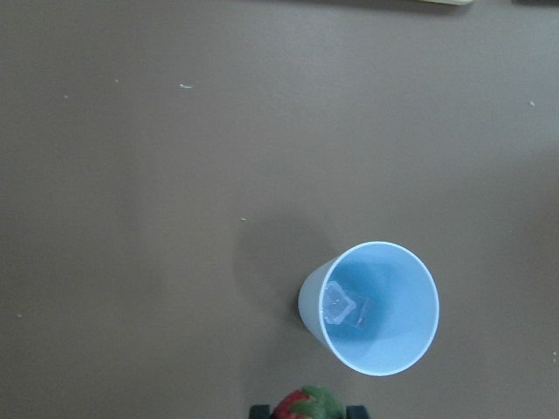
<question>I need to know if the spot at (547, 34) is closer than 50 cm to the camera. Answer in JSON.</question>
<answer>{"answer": true}</answer>
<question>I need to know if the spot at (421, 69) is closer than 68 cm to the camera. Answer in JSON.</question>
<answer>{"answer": true}</answer>
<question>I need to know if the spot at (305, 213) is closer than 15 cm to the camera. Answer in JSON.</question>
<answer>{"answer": false}</answer>
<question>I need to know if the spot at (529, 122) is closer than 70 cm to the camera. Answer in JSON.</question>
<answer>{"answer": true}</answer>
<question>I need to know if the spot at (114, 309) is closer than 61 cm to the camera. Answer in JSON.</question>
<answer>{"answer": true}</answer>
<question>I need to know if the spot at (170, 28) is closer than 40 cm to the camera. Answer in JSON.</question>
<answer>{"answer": true}</answer>
